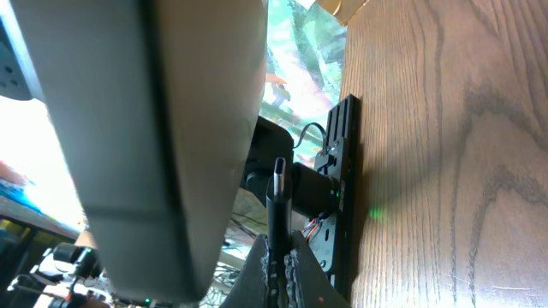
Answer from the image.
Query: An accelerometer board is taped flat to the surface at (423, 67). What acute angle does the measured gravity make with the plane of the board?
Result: 90 deg.
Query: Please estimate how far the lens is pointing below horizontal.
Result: 17 deg.
